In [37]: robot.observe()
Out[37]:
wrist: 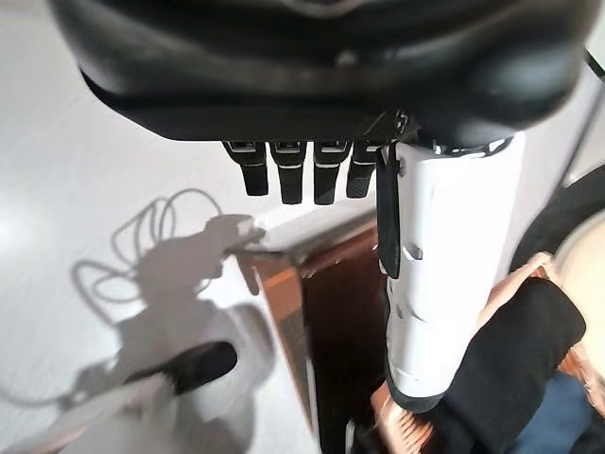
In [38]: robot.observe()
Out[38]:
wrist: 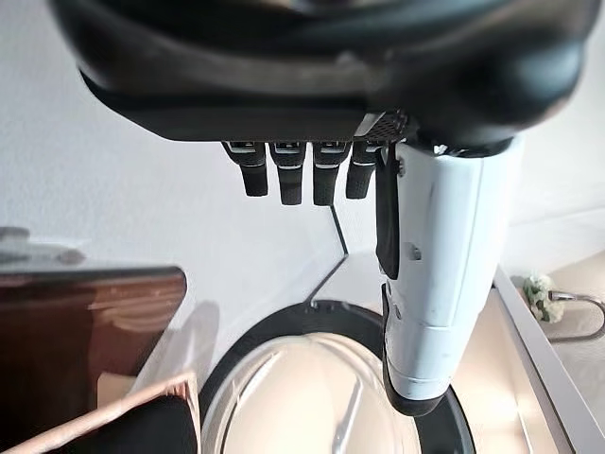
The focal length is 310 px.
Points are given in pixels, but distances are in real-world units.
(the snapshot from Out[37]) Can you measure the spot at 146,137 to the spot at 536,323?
61.6 cm
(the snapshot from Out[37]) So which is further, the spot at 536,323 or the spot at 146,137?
The spot at 146,137
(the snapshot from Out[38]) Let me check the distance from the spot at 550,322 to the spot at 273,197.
114.2 cm
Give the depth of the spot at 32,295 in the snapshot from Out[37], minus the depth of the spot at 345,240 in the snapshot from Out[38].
-122.5 cm
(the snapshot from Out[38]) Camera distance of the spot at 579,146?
110.9 cm
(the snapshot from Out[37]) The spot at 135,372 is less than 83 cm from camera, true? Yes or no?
Yes
